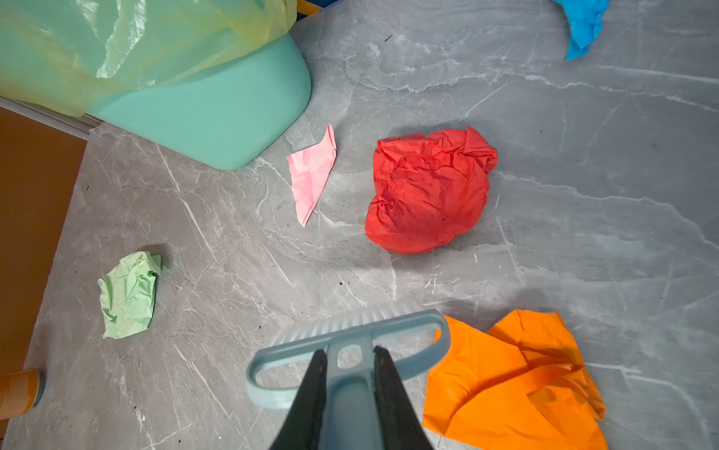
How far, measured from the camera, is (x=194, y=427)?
285 millimetres

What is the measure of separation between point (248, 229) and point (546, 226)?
12.13 inches

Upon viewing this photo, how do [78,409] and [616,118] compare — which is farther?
[78,409]

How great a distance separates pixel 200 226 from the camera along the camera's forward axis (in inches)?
14.23

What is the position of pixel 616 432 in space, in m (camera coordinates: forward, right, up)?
(0.154, 0.163, -0.123)

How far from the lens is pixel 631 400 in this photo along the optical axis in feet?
0.508

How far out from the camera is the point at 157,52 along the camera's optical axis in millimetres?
172

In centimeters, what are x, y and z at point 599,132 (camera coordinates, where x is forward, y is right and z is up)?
(19.3, 19.1, 6.1)

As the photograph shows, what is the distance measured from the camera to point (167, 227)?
1.293ft

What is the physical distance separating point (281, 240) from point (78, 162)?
683 mm

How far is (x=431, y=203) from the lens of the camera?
215 millimetres

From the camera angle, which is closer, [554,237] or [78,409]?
[554,237]

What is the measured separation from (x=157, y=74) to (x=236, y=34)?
0.066m

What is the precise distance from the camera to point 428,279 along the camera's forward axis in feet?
0.719

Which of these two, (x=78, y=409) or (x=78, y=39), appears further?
(x=78, y=409)

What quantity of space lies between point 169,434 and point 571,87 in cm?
52.9

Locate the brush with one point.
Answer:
(388, 325)

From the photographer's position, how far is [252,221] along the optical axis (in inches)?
12.66
